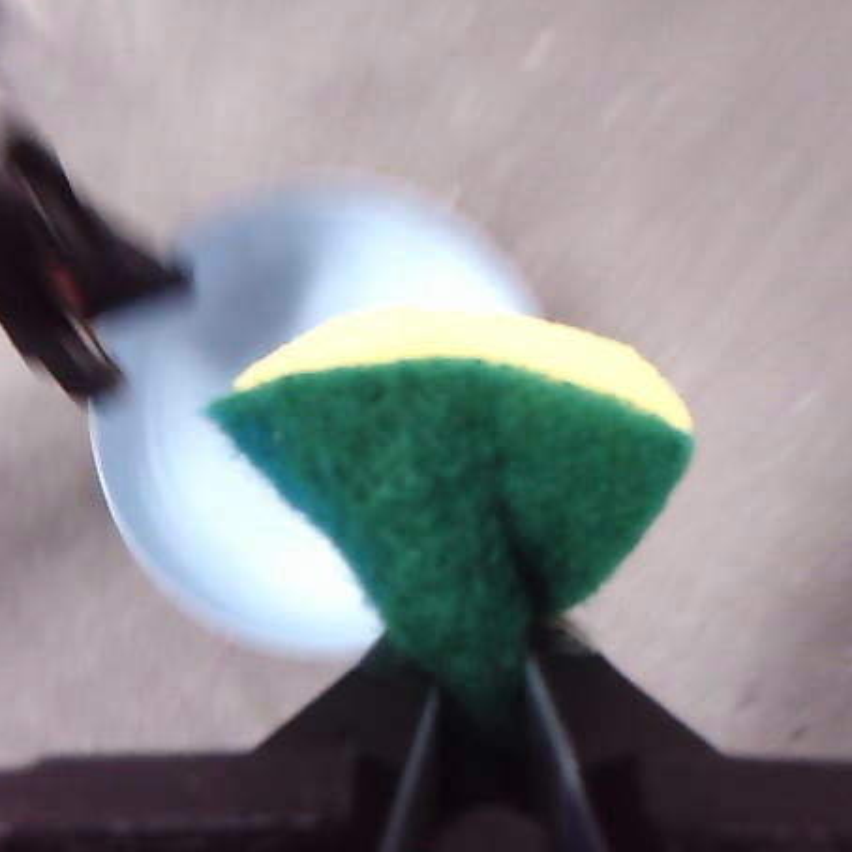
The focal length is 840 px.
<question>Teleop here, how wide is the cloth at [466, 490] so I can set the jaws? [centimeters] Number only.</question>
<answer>5.2</answer>
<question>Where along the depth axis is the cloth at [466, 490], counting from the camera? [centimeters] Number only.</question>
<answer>10.0</answer>
